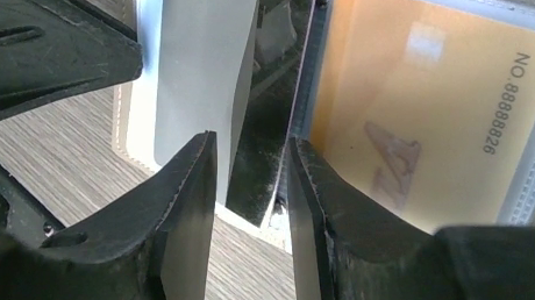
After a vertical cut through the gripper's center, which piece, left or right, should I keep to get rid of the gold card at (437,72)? left
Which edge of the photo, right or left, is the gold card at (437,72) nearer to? right
